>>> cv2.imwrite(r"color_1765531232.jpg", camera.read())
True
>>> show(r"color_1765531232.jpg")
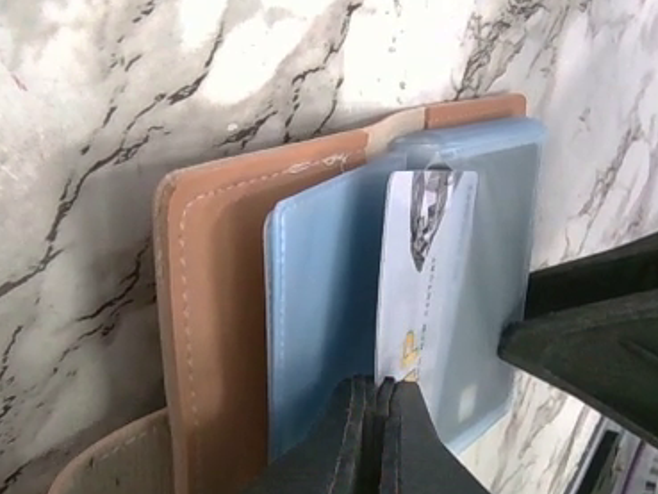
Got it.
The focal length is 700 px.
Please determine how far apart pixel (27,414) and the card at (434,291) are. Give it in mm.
89 millimetres.

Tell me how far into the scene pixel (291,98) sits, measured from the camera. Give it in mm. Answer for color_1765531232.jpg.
146 millimetres.

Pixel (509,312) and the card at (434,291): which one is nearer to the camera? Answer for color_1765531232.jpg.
The card at (434,291).

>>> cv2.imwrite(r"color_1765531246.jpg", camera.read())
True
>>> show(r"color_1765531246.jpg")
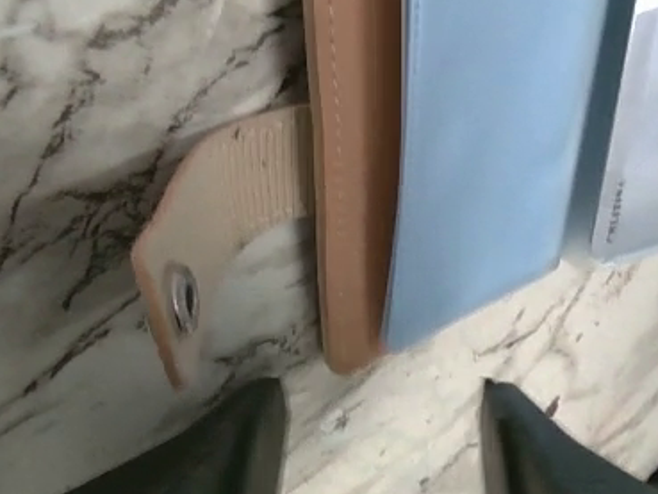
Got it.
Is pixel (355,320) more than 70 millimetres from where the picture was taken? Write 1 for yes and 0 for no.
1

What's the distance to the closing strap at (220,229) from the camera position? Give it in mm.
124 millimetres.

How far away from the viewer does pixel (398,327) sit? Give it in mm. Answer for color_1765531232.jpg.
149 millimetres.

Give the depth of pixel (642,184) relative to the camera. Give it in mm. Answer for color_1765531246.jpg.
166 millimetres.

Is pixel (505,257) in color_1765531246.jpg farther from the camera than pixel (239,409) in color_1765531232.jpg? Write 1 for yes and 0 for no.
1

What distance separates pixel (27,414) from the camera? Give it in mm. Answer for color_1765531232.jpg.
111 millimetres.

